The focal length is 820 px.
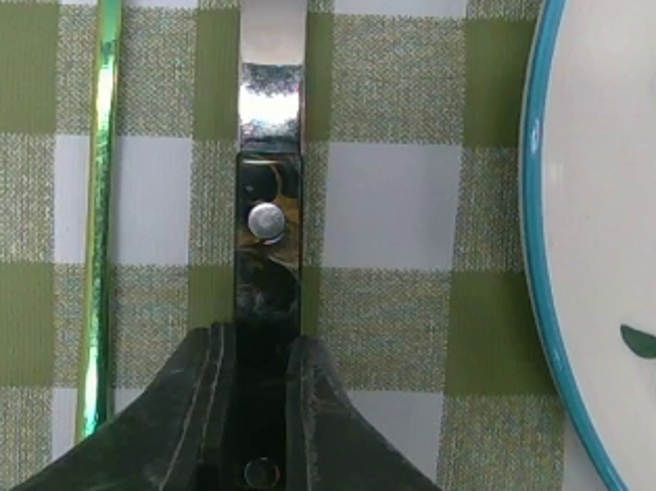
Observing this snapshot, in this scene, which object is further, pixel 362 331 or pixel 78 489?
pixel 362 331

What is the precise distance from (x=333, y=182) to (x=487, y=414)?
0.178ft

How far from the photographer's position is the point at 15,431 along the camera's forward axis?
0.153 meters

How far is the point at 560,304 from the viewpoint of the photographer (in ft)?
0.463

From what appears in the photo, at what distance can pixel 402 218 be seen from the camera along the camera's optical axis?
0.155 m

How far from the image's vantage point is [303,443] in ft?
0.298

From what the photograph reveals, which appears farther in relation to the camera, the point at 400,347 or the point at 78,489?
the point at 400,347

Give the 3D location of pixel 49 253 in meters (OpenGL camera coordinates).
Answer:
(-0.052, -0.002, -0.150)

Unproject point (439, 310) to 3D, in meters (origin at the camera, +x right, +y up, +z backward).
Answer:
(0.021, -0.012, -0.158)

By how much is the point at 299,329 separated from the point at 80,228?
0.045 metres

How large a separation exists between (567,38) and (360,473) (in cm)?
8.9

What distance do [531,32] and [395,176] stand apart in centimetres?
3.7

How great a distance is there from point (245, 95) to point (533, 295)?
60 mm

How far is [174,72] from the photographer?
0.489 ft

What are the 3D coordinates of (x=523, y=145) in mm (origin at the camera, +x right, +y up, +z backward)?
(32, 17, -137)

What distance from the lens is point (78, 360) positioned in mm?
152

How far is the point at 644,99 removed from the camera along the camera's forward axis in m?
0.149

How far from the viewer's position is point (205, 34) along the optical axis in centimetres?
14.9

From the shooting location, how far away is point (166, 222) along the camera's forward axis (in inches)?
5.96

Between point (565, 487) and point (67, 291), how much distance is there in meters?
0.104
